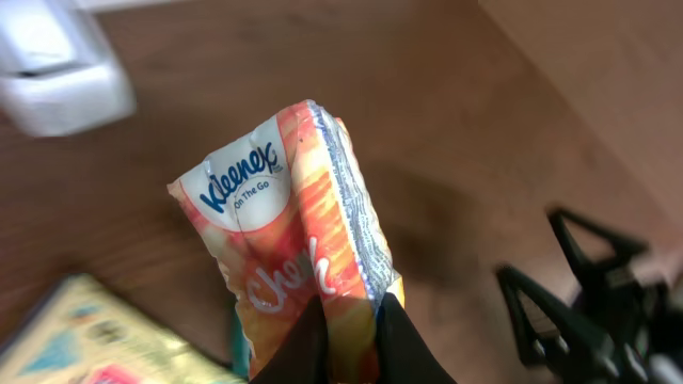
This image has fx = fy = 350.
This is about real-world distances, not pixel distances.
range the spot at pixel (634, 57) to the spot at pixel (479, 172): 36.5 cm
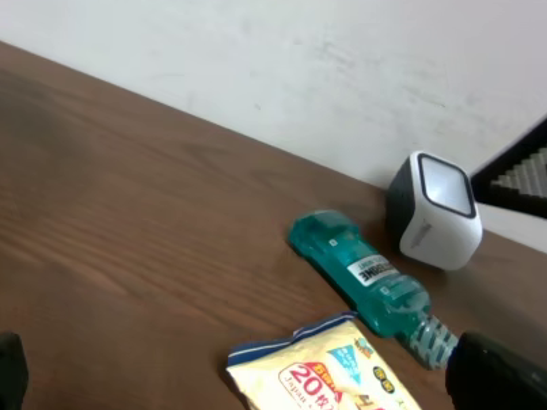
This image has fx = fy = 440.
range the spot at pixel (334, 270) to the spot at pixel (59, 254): 23.8 cm
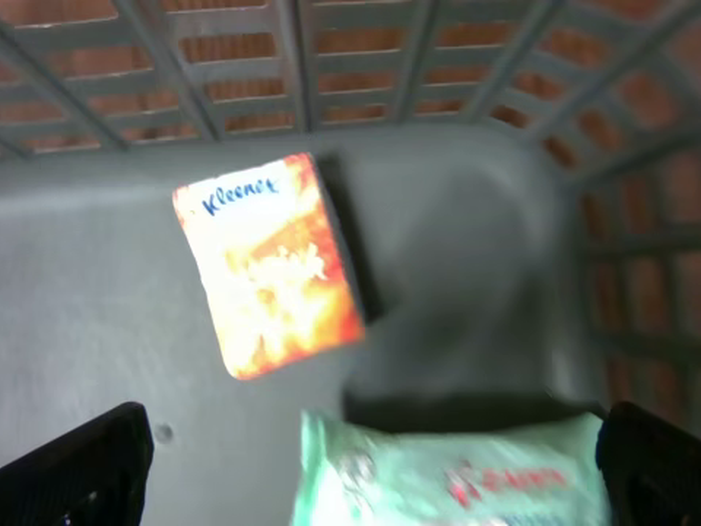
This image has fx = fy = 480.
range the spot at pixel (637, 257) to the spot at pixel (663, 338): 2.8 cm
